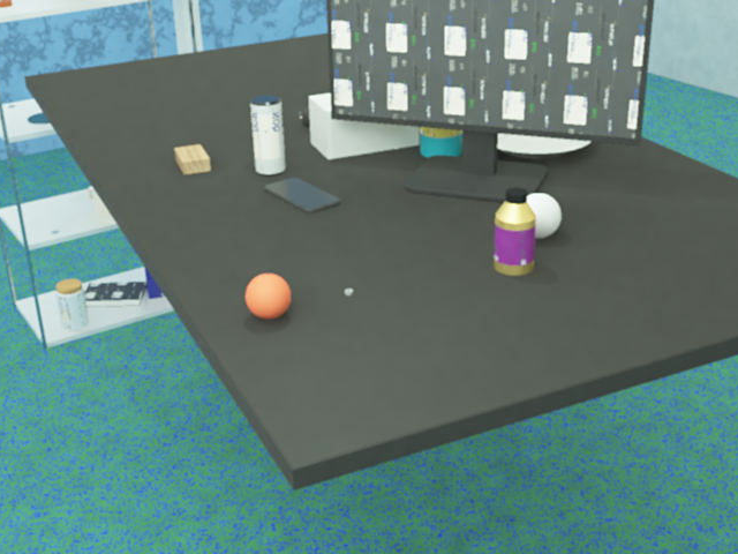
**Estimate the camera's range to the can at (268, 135).
1. 1.03 meters
2. 1.81 meters
3. 3.15 meters**
2

**Distance, the ball at (268, 296) to the block at (193, 159)?
1. 0.93 meters
2. 0.60 meters**
2

**Which of the ball at (268, 296) and point (220, 546) is the camera farther from?
1. point (220, 546)
2. the ball at (268, 296)**
1

**Depth of the block at (193, 159) from the viewer?
1. 1.15 meters
2. 1.86 meters**
2

**Distance from the phone at (302, 195) to the can at (268, 135)?
1. 0.15 meters
2. 0.06 meters
3. 0.04 meters
4. 0.09 meters**
1

